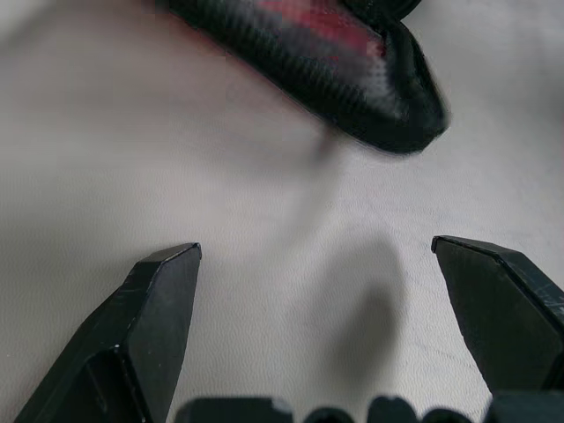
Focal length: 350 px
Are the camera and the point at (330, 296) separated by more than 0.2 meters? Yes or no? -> no
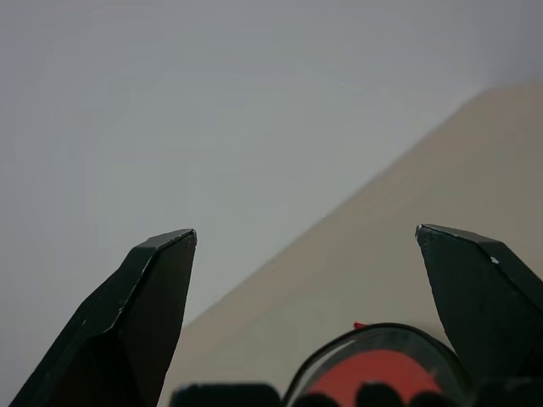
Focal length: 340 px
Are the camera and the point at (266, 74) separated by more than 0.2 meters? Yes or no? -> yes
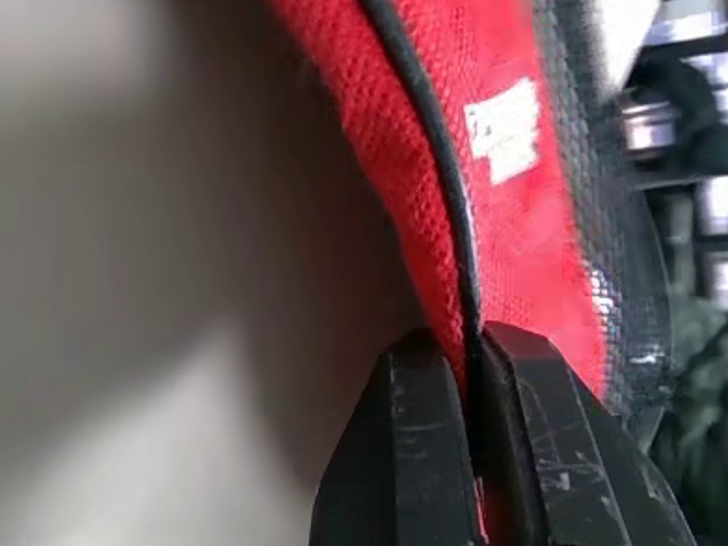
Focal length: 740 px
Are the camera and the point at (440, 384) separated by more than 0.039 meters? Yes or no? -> yes
